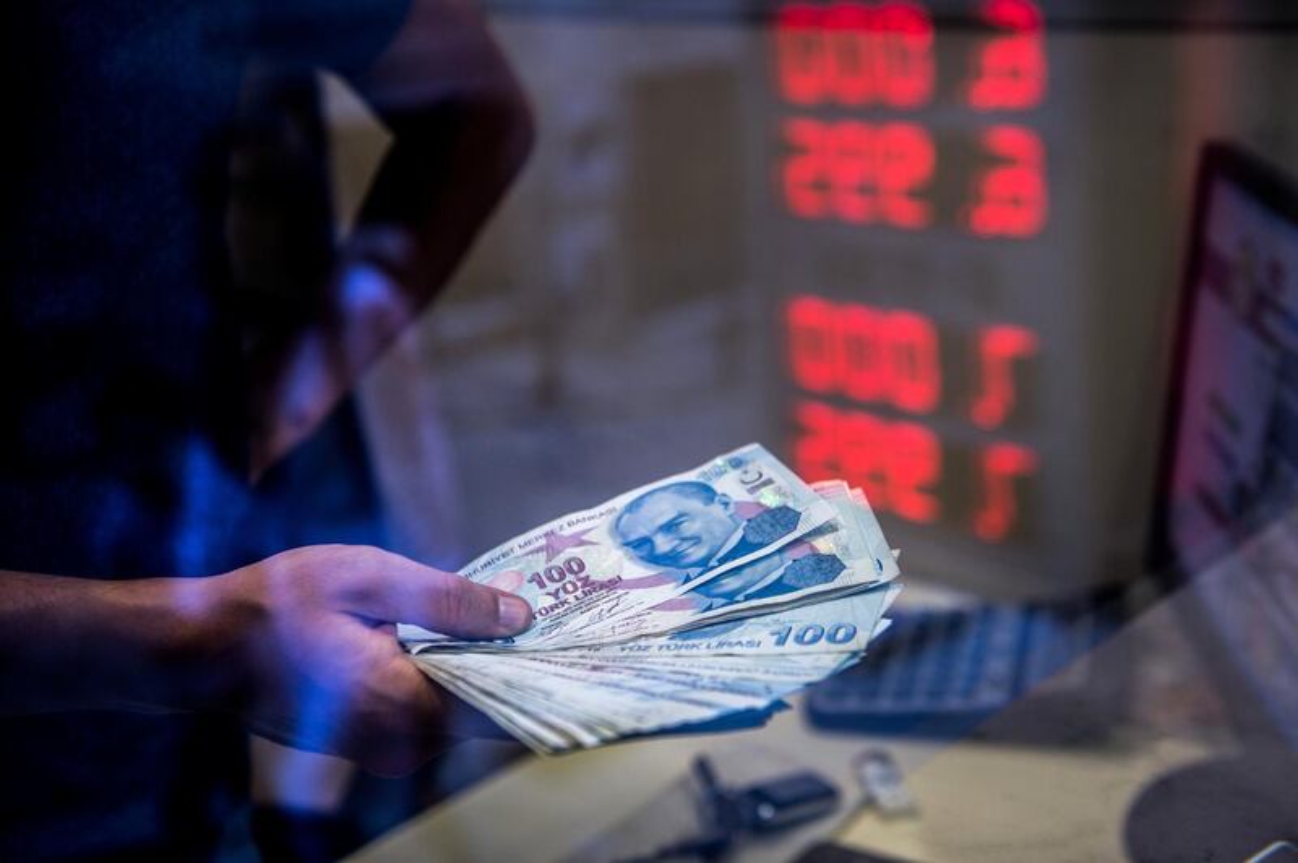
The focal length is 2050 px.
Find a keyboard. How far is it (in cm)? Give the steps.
Location: (956, 665)
Endpoints: (810, 714), (1108, 617)
Size in pixels = √((1108 − 810)² + (714 − 617)²) = 313 px
Actual size ≈ 18.0 cm
Distance from the camera = focal length × actual size ÷ size in pixels = 2050 × 18.0 ÷ 313 = 117.9 cm
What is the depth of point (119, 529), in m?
1.04
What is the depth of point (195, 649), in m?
0.83
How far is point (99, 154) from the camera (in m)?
1.02
